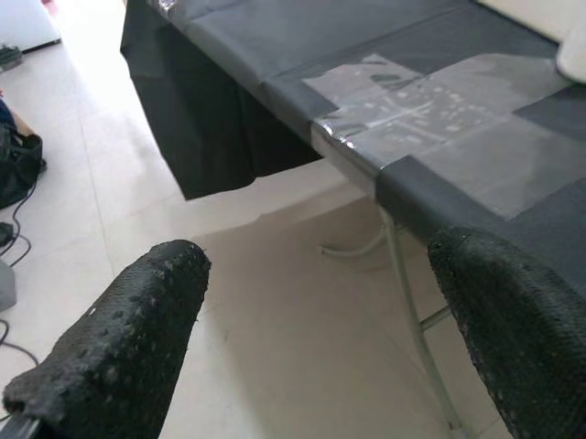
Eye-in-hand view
Of the point at (517, 292) and the point at (189, 165), the camera is closer to the point at (517, 292).
Of the point at (145, 361) and the point at (584, 90), the shallower in depth is the point at (145, 361).
The range from the camera to the point at (505, 352) is 0.071 meters.
Along the camera's viewing axis, the point at (536, 304) is 0.064 meters out.
The point at (467, 262) is at a depth of 0.082 meters.
